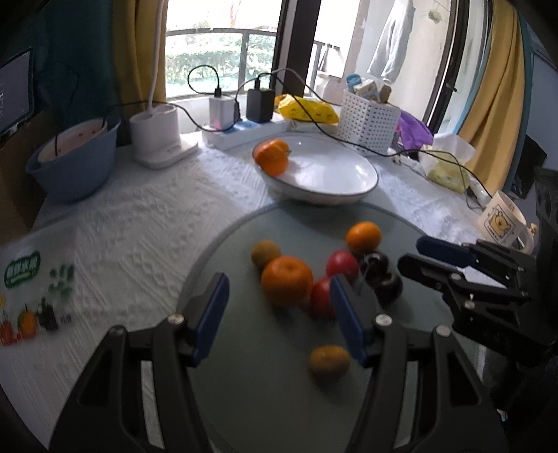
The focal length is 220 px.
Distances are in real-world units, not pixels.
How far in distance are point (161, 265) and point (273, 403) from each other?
146 mm

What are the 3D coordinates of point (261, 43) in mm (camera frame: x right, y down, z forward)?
(-159, -1721, 1471)

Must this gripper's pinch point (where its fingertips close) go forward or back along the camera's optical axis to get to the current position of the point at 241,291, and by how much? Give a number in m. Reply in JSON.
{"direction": "forward", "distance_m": 0.034}

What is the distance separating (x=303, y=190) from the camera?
21.9 centimetres

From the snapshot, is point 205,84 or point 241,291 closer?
point 241,291

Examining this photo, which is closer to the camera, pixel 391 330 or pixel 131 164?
pixel 391 330

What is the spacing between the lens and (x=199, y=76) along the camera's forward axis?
1.48 meters

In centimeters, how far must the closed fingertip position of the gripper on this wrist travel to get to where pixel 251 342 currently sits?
5.2

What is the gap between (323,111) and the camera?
407 mm

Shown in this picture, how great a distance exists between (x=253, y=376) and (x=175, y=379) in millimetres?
92

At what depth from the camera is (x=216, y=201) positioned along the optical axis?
9.43 inches

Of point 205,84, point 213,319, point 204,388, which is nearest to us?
point 213,319

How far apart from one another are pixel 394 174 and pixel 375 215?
0.16m

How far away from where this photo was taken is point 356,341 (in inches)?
2.69

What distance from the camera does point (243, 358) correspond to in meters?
0.13

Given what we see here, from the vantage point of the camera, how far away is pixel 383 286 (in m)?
0.16

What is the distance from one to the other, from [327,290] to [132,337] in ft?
0.41

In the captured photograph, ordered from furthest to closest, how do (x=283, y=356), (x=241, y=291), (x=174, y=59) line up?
(x=174, y=59) → (x=241, y=291) → (x=283, y=356)

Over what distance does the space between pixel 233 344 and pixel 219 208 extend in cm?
14.8

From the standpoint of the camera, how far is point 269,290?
0.14 m

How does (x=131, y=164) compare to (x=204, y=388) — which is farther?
(x=131, y=164)

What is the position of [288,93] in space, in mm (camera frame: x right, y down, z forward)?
(27, -317, 445)

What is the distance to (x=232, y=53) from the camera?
138.5 centimetres

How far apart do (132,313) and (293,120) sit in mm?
438

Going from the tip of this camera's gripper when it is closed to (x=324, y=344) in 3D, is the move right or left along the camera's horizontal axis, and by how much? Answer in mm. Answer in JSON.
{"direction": "right", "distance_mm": 35}

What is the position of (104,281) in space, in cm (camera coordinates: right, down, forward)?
(-15.8, 5.1, 14.2)

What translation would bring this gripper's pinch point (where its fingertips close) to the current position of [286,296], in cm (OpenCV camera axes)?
(0.6, 1.4, 1.1)
